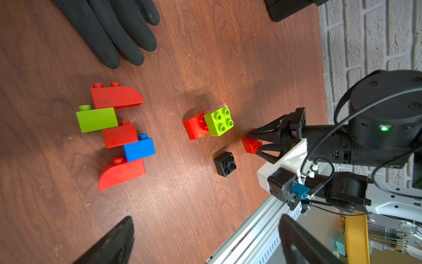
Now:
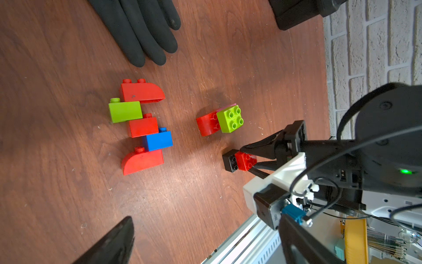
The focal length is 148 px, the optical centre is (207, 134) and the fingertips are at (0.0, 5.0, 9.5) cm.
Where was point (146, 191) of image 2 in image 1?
[130, 203]
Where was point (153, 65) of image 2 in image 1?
[131, 66]
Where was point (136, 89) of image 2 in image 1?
[109, 94]
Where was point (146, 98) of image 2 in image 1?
[121, 104]
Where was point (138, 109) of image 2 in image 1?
[111, 116]
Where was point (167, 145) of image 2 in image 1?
[149, 153]
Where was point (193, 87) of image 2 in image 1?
[178, 88]
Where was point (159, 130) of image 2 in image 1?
[139, 138]
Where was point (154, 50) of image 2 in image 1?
[128, 49]
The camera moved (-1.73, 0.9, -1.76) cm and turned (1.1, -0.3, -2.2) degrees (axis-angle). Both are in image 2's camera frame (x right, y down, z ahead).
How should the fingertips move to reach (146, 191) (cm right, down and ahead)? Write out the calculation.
In image 1: (130, 203)
Lens distortion: small
With the camera's turn undone = (130, 203) rotated by (-1.1, 0.3, 2.2) degrees = (128, 203)
Disparity in x = 128 - 146 = -18 px
Pixels from centre = 128 - 207 = -79 px
Depth = (focal length * move right - pixels from centre * move ahead) / disparity = (148 * (-1.73) - (-79) * (-1.76)) / (-18) = (-256.04 - 139.04) / (-18) = -395.08 / (-18) = 21.9 cm
Right of the camera: about -9.1 cm
Down from the camera: about 7.8 cm
From the fingertips = (right, down, depth) - fingertips = (-9.1, 7.8, 21.9) - (0.0, 5.0, 9.5) = (-9.1, 2.8, 12.4) cm
If I closed now, would that point be between the fingertips? no
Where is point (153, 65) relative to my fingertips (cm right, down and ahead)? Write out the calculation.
In image 1: (131, 66)
Lens distortion: small
With the camera's turn undone = (131, 66) rotated by (-1.1, 0.3, 2.2) degrees = (135, 67)
Disparity in x = 135 - 153 = -18 px
Pixels from centre = 135 - 207 = -72 px
Depth = (focal length * move right - pixels from centre * move ahead) / disparity = (148 * (-1.73) - (-72) * (-1.76)) / (-18) = (-256.04 - 126.72) / (-18) = -382.76 / (-18) = 21.3 cm
Right of the camera: about -7.9 cm
Down from the camera: about -9.3 cm
From the fingertips = (right, down, depth) - fingertips = (-7.9, -9.3, 21.3) - (0.0, 5.0, 9.5) = (-7.9, -14.3, 11.8) cm
If I closed now, would that point be between the fingertips? no
